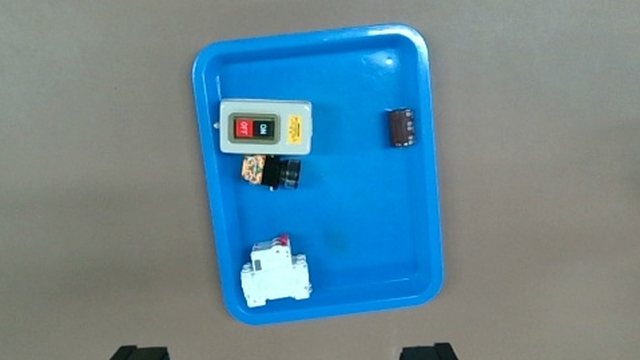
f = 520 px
[request] Would a ruler show the blue tray as wider than 7in?
[reply] yes
[request] Please report the distance between the lens and the blue tray. Tell me briefly.
[reply] The blue tray is at a depth of 25.1in.
